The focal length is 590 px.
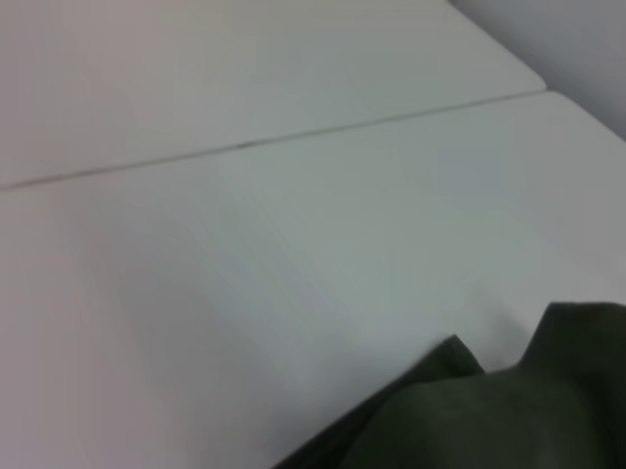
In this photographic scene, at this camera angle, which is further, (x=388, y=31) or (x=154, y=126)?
(x=388, y=31)

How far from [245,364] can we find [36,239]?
4.49 inches

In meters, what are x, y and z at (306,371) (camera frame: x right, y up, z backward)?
(0.000, -0.064, -0.287)

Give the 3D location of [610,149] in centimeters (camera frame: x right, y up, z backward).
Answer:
(31.9, 9.4, -63.1)

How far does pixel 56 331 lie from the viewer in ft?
0.833

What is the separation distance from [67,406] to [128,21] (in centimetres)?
31.3

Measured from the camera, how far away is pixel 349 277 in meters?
0.344

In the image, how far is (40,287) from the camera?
0.266 meters

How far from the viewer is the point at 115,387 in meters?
0.247

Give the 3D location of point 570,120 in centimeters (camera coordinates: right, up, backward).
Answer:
(28.3, 12.6, -64.4)

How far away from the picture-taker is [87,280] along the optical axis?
0.909 ft

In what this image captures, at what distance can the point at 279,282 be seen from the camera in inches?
12.63

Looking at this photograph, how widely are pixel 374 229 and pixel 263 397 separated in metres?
0.154

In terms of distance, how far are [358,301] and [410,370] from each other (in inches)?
1.94

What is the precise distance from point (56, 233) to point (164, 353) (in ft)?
0.269

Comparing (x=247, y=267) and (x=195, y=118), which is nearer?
(x=247, y=267)

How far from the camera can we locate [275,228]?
350mm

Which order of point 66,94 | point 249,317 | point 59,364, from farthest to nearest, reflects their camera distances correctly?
point 66,94
point 249,317
point 59,364

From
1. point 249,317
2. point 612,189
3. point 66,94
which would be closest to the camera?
point 249,317

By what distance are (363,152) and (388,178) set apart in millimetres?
29

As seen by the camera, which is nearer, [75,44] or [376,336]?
[376,336]

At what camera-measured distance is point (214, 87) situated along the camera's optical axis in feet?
1.408

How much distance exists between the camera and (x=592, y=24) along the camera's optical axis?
2.220ft
